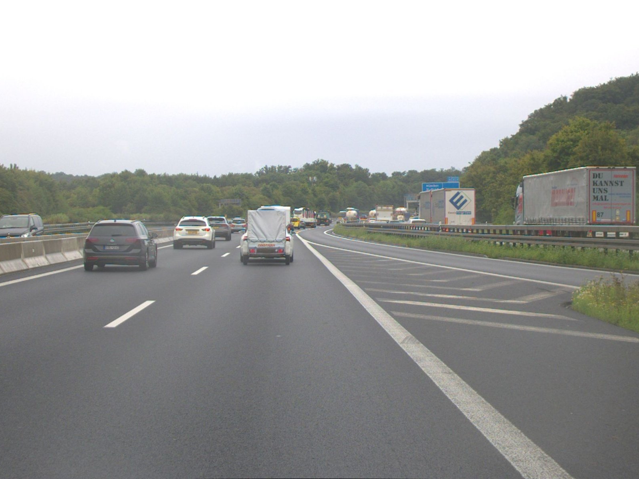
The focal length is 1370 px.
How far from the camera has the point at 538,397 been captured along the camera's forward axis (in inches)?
460

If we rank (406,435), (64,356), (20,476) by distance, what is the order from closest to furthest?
1. (20,476)
2. (406,435)
3. (64,356)

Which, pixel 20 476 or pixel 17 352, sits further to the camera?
pixel 17 352

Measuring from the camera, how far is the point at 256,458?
8626 millimetres

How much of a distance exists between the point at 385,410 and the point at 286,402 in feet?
2.75

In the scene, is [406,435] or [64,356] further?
[64,356]

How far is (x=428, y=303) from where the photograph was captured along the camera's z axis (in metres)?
24.4

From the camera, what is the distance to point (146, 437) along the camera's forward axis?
31.2ft

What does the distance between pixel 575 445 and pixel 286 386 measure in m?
3.79

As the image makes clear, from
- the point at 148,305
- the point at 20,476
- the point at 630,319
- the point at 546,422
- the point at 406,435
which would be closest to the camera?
the point at 20,476

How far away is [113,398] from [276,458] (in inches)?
124

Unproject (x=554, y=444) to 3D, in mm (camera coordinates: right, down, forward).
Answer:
(1595, 1383, 9310)

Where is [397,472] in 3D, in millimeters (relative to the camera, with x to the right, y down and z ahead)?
(472, 1404, 8302)

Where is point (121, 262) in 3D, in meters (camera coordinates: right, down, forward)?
(-5.49, 0.62, 37.80)

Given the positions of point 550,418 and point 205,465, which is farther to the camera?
point 550,418

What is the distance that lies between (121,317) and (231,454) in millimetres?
11776

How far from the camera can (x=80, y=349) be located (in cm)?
1555

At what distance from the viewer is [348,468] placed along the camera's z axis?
836 cm

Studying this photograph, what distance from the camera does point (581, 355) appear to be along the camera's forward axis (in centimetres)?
1541

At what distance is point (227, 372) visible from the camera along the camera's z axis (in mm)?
13371

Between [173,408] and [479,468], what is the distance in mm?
3213

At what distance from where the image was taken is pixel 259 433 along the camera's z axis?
9.77 meters

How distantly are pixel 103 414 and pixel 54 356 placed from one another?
14.5 feet
